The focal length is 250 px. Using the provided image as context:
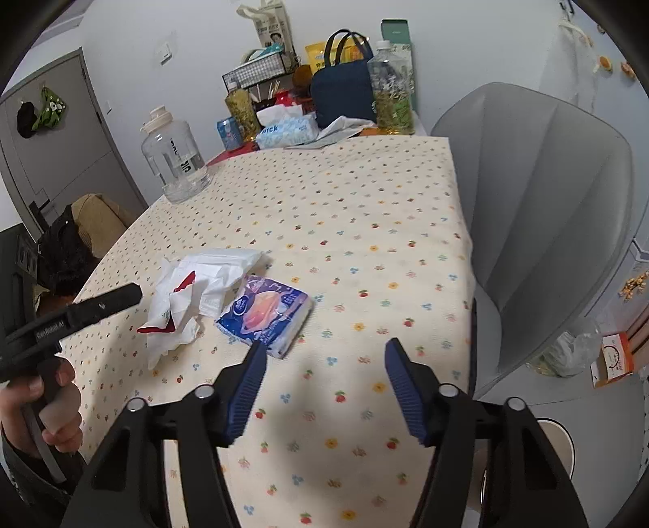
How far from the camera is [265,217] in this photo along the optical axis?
0.32 m

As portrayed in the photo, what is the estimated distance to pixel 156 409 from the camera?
0.06m

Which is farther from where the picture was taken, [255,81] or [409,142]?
[255,81]

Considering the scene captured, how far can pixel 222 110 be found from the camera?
89.3 cm

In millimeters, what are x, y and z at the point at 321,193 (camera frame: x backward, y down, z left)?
(-337, -119, 4)

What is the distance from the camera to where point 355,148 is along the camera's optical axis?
0.44 metres

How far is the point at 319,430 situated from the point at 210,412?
97 millimetres

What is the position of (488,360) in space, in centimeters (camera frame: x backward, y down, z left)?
(-39.6, 16.1, -32.5)

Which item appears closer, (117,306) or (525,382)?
(117,306)

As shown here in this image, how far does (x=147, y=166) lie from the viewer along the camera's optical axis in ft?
4.06

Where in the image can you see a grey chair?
[543, 210]

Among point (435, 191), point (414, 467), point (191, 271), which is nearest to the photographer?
point (414, 467)

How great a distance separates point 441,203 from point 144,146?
0.58 meters

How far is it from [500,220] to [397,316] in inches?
16.64

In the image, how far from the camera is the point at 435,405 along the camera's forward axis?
68 mm

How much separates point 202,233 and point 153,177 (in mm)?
1509

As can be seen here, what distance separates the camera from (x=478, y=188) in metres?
0.44

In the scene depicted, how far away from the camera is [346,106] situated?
51.7 cm
